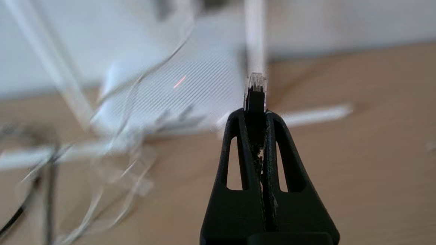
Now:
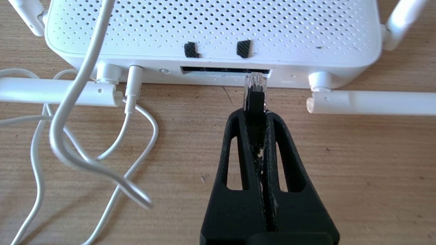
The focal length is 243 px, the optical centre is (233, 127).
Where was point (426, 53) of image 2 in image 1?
[296, 106]
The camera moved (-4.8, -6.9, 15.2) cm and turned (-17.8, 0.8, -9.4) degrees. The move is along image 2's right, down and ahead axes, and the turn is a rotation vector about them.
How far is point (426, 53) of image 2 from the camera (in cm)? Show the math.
Match in image 1: (296, 106)
Lens distortion: small
With the camera's turn undone = (296, 106) rotated by (17.8, -0.8, 9.4) degrees = (306, 37)
Disparity in x = 306 − 426 = -120 px
Pixels from centre = 306 − 233 = 73 px
Depth = (focal length × move right − pixels from centre × move ahead) / disparity = (243 × (-4.8) − 73 × 15.2) / (-120) = (-1166.4 − 1109.6) / (-120) = -2276 / (-120) = 19.0 cm
